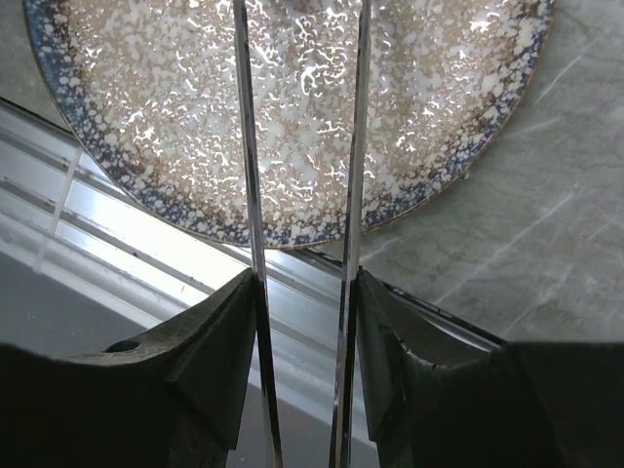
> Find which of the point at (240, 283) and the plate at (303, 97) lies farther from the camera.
the plate at (303, 97)
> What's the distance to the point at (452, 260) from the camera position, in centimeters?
21.4cm
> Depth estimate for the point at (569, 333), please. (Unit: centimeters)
21.0cm
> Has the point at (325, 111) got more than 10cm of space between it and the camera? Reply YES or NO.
YES
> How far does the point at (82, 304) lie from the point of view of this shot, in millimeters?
252mm
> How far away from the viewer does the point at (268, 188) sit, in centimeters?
21.4cm
